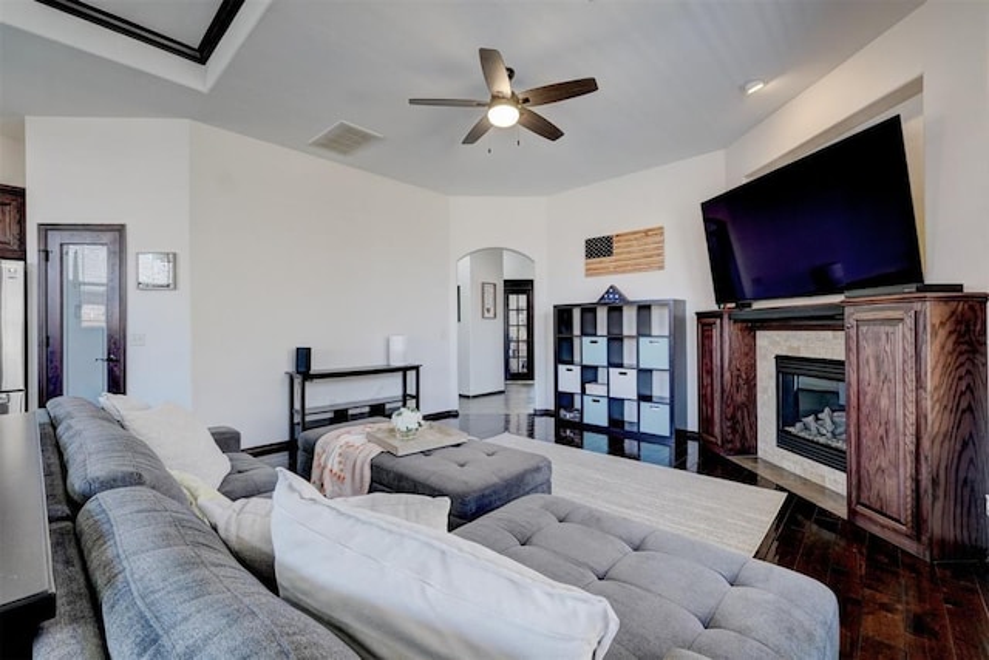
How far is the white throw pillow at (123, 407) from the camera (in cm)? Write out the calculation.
Edge pixels: (97, 398), (150, 406)
Physical size ≈ 24.8 cm
Size in the image = √((150 − 97)² + (406 − 398)²) = 54 px
Focal length ≈ 450 px
Depth = focal length × physical size / size in the image = 450 × 24.8 / 54 = 206.7 cm
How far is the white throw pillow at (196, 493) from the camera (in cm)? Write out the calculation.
Edge pixels: (170, 470), (216, 506)
Physical size ≈ 17.4 cm
Size in the image = √((216 − 170)² + (506 − 470)²) = 58 px
Depth = focal length × physical size / size in the image = 450 × 17.4 / 58 = 135.0 cm
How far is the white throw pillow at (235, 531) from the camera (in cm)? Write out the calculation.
Edge pixels: (266, 496), (266, 578)
Physical size ≈ 17.8 cm
Size in the image = 578 − 496 = 82 px
Depth = focal length × physical size / size in the image = 450 × 17.8 / 82 = 97.7 cm
